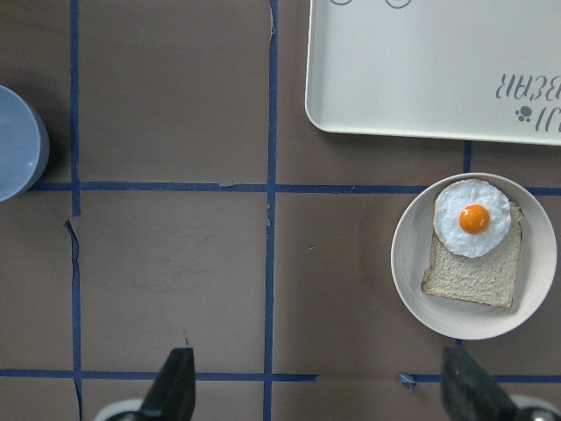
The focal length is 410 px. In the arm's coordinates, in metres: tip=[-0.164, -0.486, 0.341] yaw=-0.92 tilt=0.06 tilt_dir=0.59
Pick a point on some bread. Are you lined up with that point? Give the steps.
Bread: at (484, 280)
Where the gripper would land: (292, 244)
Offset right in the image: about 0.232 m
Offset up in the image: about -0.045 m
Image right, in the arm's axes = (cos(yaw), sin(yaw)) = (cos(-0.92), sin(-0.92)) = (0.606, -0.796)
Image up, in the arm's axes = (-sin(yaw), cos(yaw)) = (0.796, 0.606)
Move = offset right * image right + offset up * image up = 0.232 * (0.606, -0.796) + (-0.045) * (0.796, 0.606) = (0.105, -0.212) m
Target = tip + move = (-0.164, -0.486) + (0.105, -0.212) = (-0.059, -0.698) m
Distance to move = sqrt(0.105^2 + (-0.212)^2) = 0.237 m
Lined up (within 0.02 m)? 0.237 >= 0.02, so no
